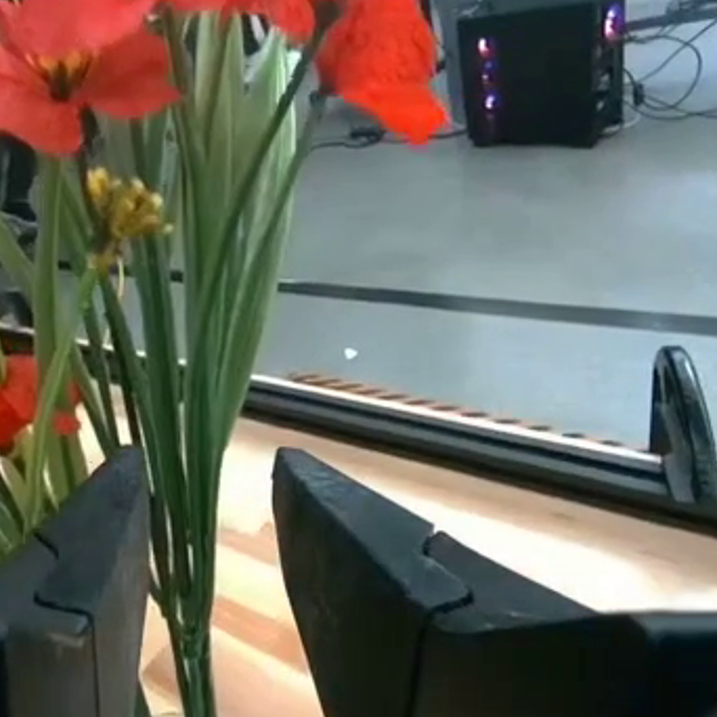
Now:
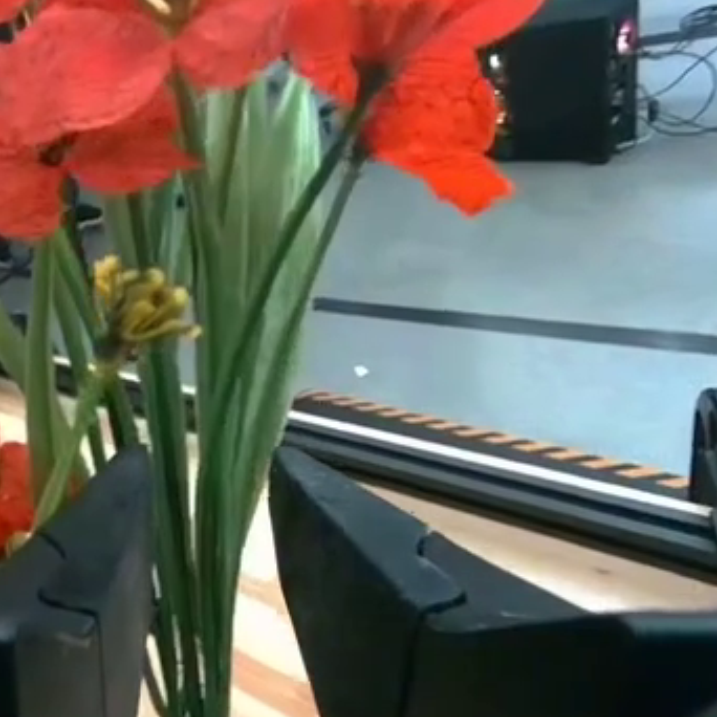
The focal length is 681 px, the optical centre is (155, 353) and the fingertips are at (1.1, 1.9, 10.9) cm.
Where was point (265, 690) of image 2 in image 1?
[248, 633]
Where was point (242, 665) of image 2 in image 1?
[224, 607]
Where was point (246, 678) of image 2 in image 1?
[228, 619]
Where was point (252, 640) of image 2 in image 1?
[234, 583]
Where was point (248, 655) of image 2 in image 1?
[230, 598]
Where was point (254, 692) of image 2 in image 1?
[238, 635]
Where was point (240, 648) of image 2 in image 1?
[222, 594]
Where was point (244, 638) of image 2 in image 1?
[226, 583]
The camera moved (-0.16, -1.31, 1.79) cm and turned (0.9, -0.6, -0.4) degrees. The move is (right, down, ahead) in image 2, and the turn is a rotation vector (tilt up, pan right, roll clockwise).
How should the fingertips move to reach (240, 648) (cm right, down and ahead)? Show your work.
Match in image 1: (222, 594)
Lens distortion: small
Without the rotation = (222, 594) rotated by (-0.9, 0.6, 0.4) degrees = (228, 607)
Shift in y = 607 − 648 = -41 px
Pixels from centre = 607 − 353 = 254 px
Depth = (focal length × move down − pixels from centre × move ahead) ÷ shift = (681 × (-1.31) − 254 × 1.79) ÷ (-41) = (-892.11 − 454.66) ÷ (-41) = -1346.77 ÷ (-41) = 32.8 cm
Right of the camera = (x − centre x) × depth ÷ focal length = (240 − 155) × 32.8 ÷ 681 = 4.1 cm
Down from the camera = (y − centre y) × depth ÷ focal length = (648 − 353) × 32.8 ÷ 681 = 14.2 cm
Offset = (right, down, depth) − fingertips = (4.1, 14.2, 32.8) − (1.1, 1.9, 10.9) = (3.0, 12.3, 21.9) cm
Between the fingers? no
